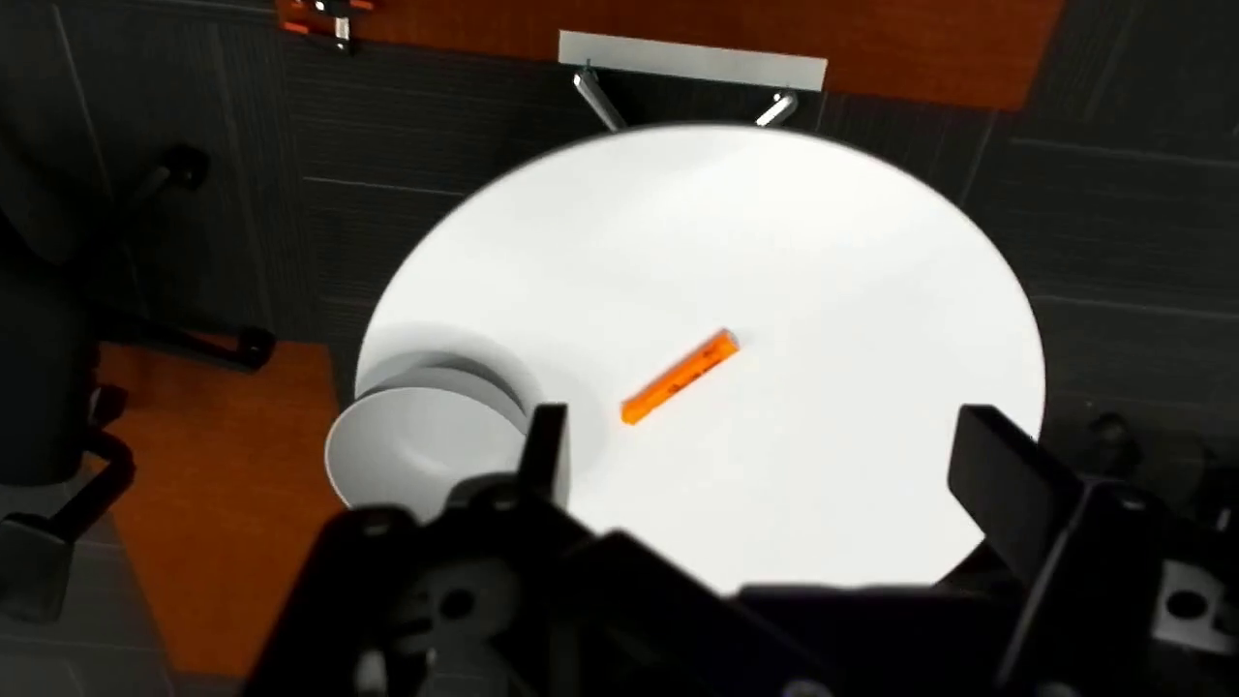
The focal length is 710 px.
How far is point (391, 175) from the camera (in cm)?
125.7
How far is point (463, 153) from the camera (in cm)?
123.5
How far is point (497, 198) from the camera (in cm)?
51.1
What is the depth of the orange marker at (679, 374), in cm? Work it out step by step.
Real size ≈ 11.6 cm
Endpoints: (621, 416), (734, 336)
Size in the image = √((734 - 621)² + (416 - 336)²) = 138 px
Depth = focal length · real size / size in the image = 710 · 11.6 / 138 = 59.7 cm
